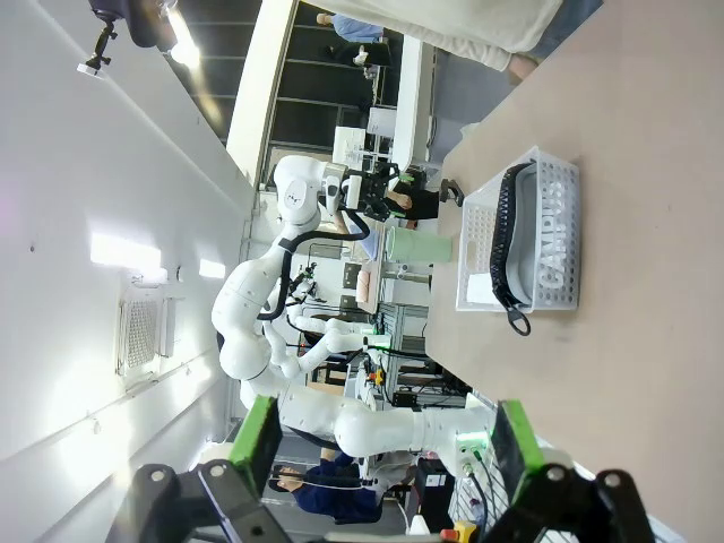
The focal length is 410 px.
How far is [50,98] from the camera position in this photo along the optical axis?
2.281 metres

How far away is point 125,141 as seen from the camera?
3411 mm

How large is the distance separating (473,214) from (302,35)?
5.762 m

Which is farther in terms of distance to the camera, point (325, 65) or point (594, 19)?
point (325, 65)

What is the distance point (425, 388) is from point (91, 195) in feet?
10.240

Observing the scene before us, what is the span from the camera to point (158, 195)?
4157 millimetres

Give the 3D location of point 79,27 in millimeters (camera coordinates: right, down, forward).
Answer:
(-2291, -2130, 2371)

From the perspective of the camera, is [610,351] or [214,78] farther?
[214,78]

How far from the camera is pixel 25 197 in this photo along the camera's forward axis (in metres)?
2.182

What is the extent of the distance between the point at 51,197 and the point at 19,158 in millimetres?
455

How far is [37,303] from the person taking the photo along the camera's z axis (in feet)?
7.748

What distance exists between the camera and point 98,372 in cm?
307.3

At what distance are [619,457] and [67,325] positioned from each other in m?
3.464

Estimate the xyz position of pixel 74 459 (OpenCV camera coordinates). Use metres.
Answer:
(-2.221, 1.382, 2.506)

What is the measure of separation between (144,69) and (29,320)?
9.344 feet

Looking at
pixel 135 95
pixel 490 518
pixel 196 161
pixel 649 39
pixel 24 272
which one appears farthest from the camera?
pixel 196 161

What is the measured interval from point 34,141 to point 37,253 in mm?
823

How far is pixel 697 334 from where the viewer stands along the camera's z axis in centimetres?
29.2

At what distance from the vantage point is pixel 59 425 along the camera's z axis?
2451 mm

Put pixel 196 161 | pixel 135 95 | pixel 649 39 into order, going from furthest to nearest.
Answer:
pixel 196 161 → pixel 135 95 → pixel 649 39

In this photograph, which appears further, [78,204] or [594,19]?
[78,204]

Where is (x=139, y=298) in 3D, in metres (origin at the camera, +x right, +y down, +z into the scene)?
(-2.207, 0.139, 3.827)

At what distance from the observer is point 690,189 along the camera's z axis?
0.300 meters
